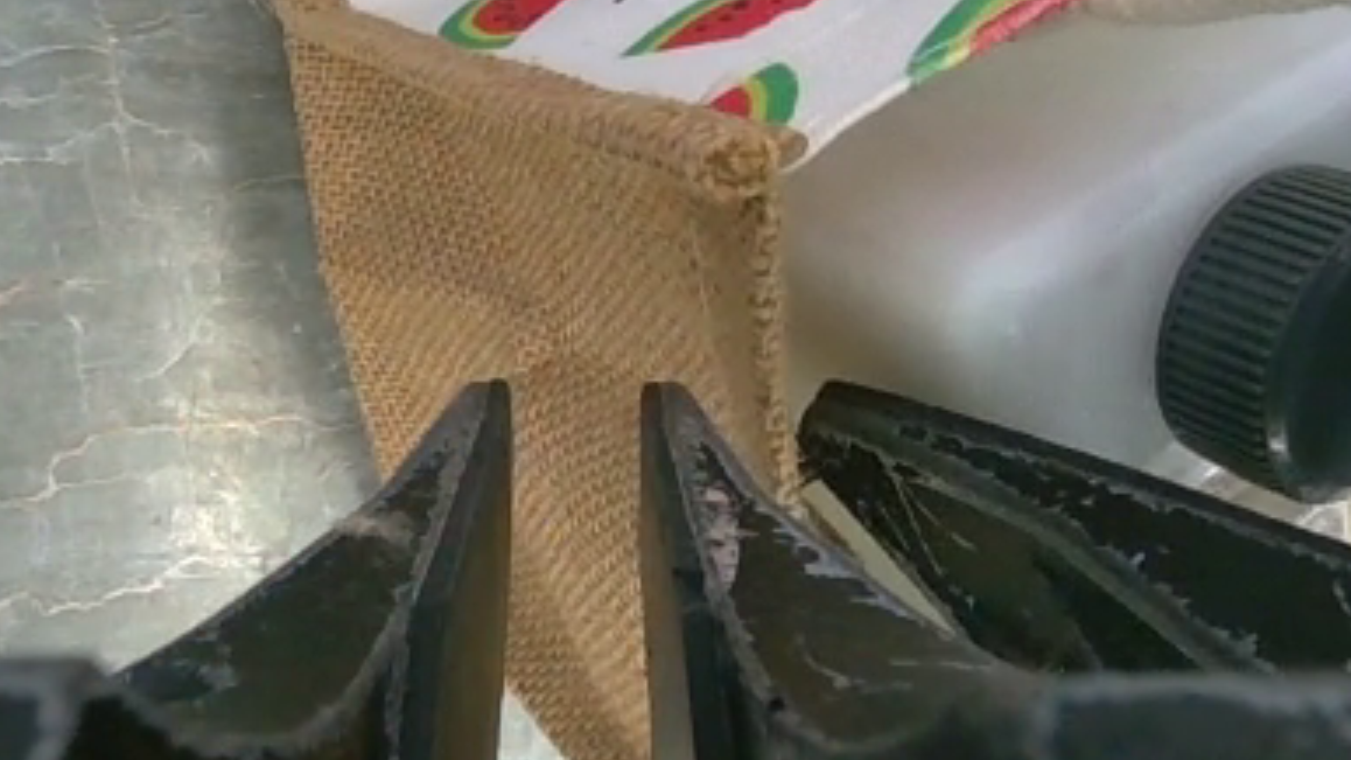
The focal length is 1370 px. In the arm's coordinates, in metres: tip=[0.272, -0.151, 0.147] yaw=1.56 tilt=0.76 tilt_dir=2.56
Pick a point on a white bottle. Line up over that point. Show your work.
White bottle: pixel (1002, 236)
Going straight down, the gripper lands at: (257, 176)
Error right in the picture ~ 0.041 m
Error up in the picture ~ 0.020 m, after correcting for the viewing angle (in raw pixels, the point is below the landing spot)
Picture right, in the arm's axes = (cos(yaw), sin(yaw)) = (cos(1.56), sin(1.56)) = (0.011, 1.000)
Picture up, in the arm's axes = (-sin(yaw), cos(yaw)) = (-1.000, 0.011)
Move = error right * picture right + error up * picture up = 0.041 * (0.011, 1.000) + 0.020 * (-1.000, 0.011) = (-0.020, 0.041) m
New position = tip + move = (0.272, -0.151) + (-0.020, 0.041) = (0.252, -0.110) m
Length of the move = sqrt((-0.020)**2 + 0.041**2) = 0.046 m
Lined up before moving (within 0.02 m)? 0.046 >= 0.02, so no
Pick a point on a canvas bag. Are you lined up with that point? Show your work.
Canvas bag: pixel (537, 229)
Going straight down, the gripper lands at: (257, 176)
Error right in the picture ~ 0.012 m
Error up in the picture ~ 0.012 m, after correcting for the viewing angle (in raw pixels, the point is below the landing spot)
Picture right, in the arm's axes = (cos(yaw), sin(yaw)) = (cos(1.56), sin(1.56)) = (0.011, 1.000)
Picture up, in the arm's axes = (-sin(yaw), cos(yaw)) = (-1.000, 0.011)
Move = error right * picture right + error up * picture up = 0.012 * (0.011, 1.000) + 0.012 * (-1.000, 0.011) = (-0.012, 0.012) m
New position = tip + move = (0.272, -0.151) + (-0.012, 0.012) = (0.260, -0.139) m
Length of the move = sqrt((-0.012)**2 + 0.012**2) = 0.017 m
Lined up (within 0.02 m)? 0.017 < 0.02, so yes
